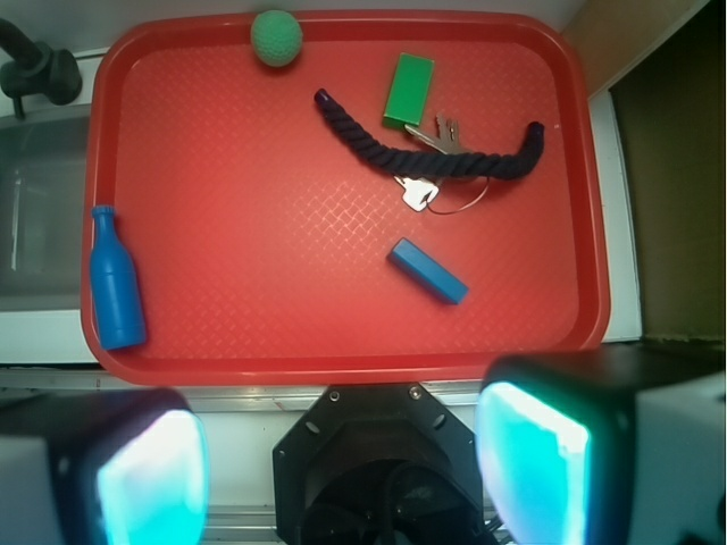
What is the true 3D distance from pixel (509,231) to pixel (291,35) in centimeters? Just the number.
24.0
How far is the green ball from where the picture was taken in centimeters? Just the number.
29.3
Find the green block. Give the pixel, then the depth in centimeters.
(409,90), 30.6 centimeters
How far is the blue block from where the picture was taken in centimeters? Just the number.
28.7
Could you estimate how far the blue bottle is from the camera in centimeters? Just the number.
27.3
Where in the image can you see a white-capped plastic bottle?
No white-capped plastic bottle in view
